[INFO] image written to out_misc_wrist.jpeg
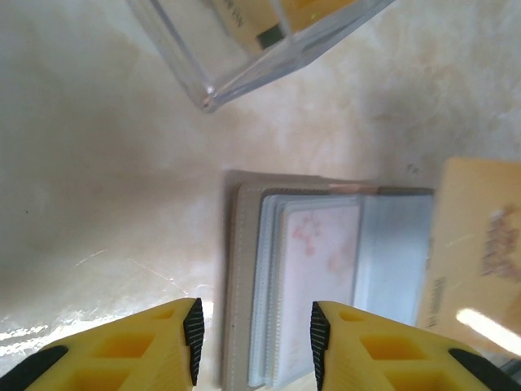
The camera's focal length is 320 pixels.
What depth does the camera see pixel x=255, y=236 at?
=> 14.4 cm
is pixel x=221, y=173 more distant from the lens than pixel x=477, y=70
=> No
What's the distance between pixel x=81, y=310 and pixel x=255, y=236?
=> 7.3 cm
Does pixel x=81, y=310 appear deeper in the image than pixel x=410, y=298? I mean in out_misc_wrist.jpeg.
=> No
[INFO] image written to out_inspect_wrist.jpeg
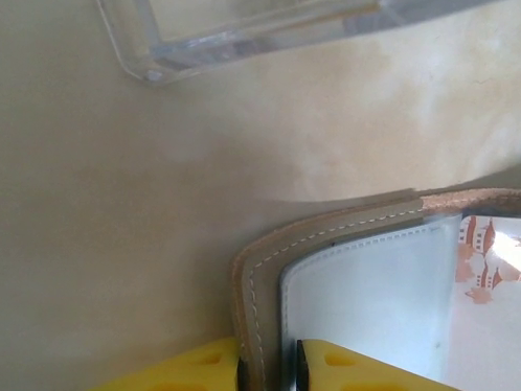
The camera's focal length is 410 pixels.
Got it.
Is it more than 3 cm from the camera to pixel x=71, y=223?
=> Yes
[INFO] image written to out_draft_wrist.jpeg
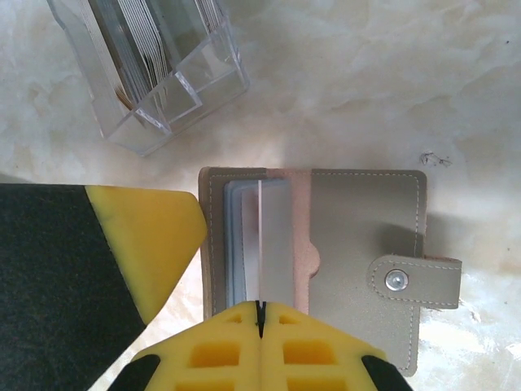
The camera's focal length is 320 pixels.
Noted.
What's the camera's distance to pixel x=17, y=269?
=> 6.4 cm
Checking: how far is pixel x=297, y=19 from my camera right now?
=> 17.8 cm
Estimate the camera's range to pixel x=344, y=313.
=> 15.1 cm
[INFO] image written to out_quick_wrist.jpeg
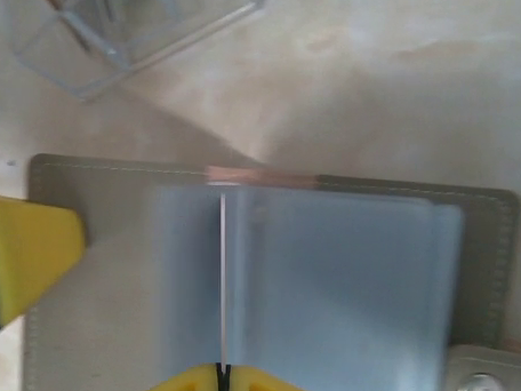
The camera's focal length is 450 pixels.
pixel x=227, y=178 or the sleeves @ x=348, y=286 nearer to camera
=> The sleeves @ x=348, y=286
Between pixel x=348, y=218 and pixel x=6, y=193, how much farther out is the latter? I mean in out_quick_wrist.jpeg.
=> 9.1 cm
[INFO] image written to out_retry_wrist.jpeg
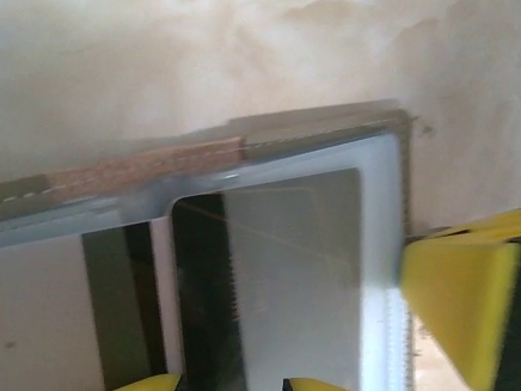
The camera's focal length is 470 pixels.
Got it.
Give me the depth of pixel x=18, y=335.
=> 7.9 cm
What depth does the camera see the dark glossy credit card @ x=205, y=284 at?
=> 10.3 cm
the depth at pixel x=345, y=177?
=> 12.7 cm
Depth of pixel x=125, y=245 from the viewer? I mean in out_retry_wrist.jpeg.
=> 9.0 cm
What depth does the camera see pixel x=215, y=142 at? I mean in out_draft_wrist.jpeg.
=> 20.5 cm
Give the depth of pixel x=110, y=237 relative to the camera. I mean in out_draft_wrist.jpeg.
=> 7.5 cm
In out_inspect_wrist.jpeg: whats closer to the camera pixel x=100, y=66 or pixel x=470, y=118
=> Pixel x=100, y=66
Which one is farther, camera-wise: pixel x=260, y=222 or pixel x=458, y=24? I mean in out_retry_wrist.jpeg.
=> Pixel x=458, y=24
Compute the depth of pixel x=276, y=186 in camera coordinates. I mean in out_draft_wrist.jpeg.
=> 13.9 cm
